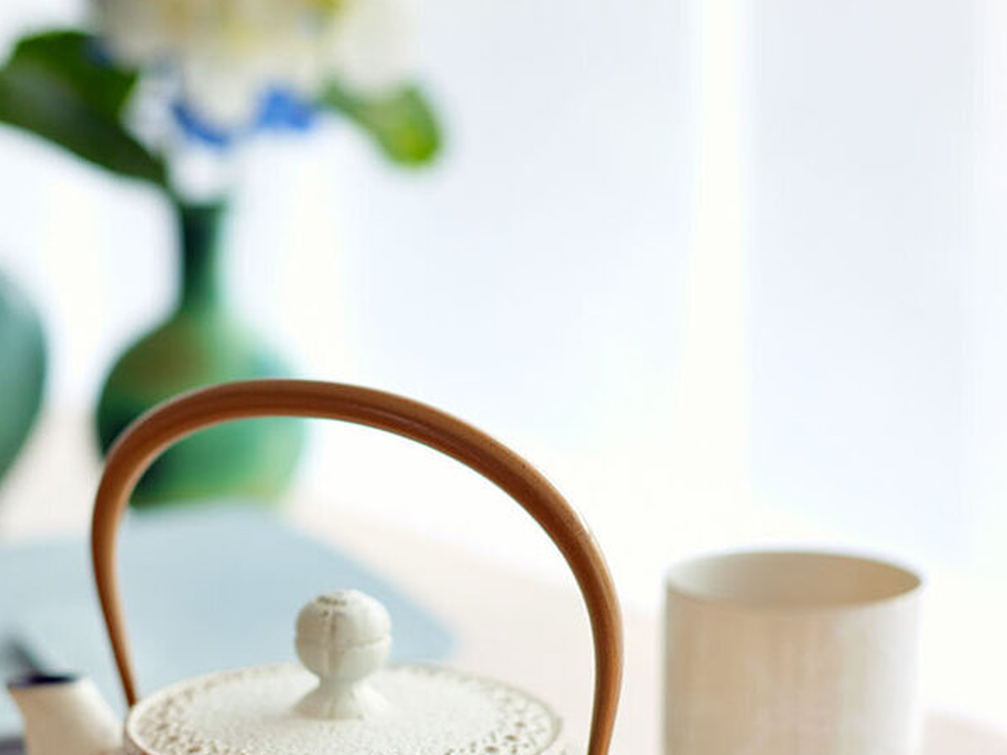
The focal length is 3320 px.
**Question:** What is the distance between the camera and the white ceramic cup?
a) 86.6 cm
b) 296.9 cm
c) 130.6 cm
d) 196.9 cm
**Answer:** a) 86.6 cm

